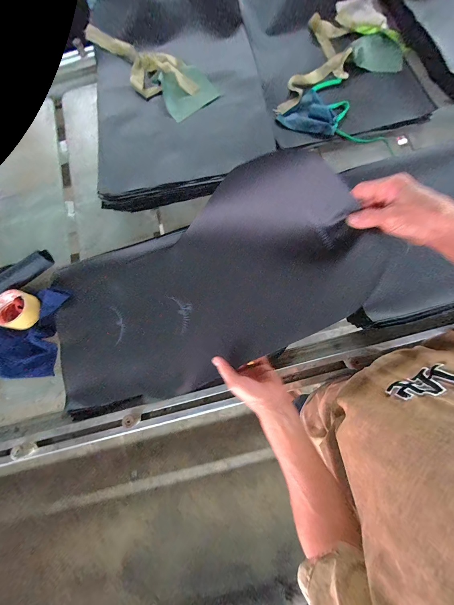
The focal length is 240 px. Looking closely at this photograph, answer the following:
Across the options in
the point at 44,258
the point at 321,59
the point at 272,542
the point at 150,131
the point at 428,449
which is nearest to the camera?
the point at 428,449

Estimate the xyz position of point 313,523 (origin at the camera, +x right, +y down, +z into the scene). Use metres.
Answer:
(0.104, 0.265, 0.287)

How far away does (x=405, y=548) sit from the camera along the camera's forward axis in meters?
0.163

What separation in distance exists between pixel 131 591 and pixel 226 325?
1.303m

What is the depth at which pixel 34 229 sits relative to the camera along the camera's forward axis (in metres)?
0.609

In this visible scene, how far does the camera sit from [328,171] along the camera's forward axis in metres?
0.334

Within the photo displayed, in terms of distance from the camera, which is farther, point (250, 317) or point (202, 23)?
point (202, 23)

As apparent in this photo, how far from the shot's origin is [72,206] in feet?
2.087

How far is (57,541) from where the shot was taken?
3.437ft

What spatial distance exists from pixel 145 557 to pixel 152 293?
1234 mm

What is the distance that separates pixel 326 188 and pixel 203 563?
144.8 cm

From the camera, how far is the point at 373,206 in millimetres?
322

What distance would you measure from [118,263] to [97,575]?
1332mm

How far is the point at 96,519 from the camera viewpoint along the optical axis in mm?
1054

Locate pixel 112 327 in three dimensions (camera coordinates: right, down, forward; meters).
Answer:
(-0.247, 0.053, 0.516)

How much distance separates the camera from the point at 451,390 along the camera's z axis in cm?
21.6

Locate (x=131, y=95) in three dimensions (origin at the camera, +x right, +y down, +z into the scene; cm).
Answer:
(-25.5, -55.3, 63.6)

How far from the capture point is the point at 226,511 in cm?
104.6

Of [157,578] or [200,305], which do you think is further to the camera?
[157,578]

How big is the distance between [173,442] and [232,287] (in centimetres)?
96.6

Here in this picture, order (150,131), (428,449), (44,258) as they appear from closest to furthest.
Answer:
(428,449)
(44,258)
(150,131)

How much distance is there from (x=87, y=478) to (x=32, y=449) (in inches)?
33.83
